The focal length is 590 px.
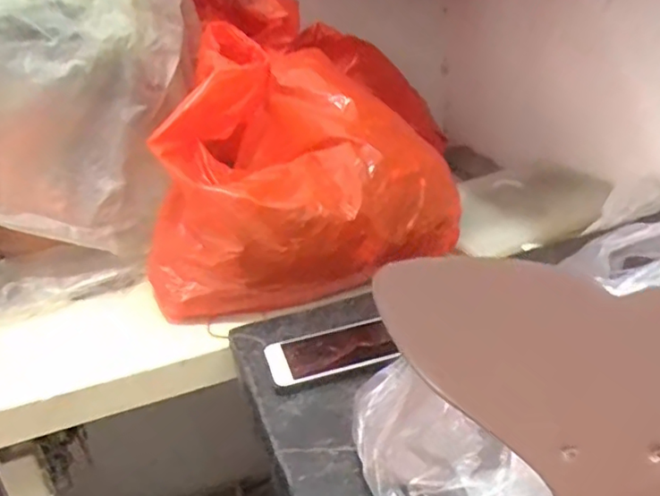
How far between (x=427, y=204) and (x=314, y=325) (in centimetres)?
19.0

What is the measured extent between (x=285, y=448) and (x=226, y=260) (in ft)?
0.72

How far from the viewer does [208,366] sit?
0.59 meters

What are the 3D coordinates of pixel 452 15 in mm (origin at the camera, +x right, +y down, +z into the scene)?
(216, -411, 1052)

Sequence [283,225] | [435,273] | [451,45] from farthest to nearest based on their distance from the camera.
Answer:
[451,45] → [283,225] → [435,273]

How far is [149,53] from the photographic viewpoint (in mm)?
701

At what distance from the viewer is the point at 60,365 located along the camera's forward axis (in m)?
0.75

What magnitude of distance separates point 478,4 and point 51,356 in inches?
33.74

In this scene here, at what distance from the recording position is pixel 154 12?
0.72m

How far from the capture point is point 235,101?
27.13 inches

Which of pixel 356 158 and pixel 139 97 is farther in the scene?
pixel 139 97

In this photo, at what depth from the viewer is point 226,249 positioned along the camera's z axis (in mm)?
597

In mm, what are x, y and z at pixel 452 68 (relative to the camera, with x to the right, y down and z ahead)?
(231, -337, 1116)

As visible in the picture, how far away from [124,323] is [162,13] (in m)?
0.39

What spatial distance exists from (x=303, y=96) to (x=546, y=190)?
0.36 m

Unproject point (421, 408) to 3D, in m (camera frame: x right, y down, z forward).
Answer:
(0.057, 0.099, 0.368)

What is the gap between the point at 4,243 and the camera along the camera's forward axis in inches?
28.57

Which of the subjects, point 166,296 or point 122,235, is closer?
point 166,296

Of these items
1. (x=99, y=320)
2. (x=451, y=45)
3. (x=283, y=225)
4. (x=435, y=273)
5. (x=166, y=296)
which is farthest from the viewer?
(x=451, y=45)

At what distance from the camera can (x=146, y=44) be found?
0.69 meters

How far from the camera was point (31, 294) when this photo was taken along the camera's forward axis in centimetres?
71.3

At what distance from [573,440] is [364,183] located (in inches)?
18.82

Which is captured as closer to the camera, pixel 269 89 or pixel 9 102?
pixel 9 102
